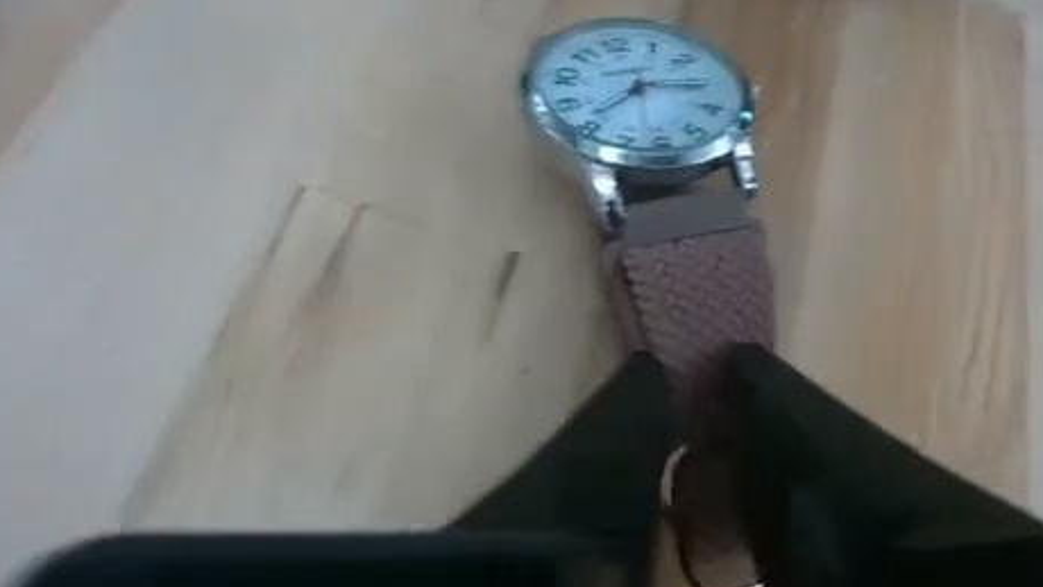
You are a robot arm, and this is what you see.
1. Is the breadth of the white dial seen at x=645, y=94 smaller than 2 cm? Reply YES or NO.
NO
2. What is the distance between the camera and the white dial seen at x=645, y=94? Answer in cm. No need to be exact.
11
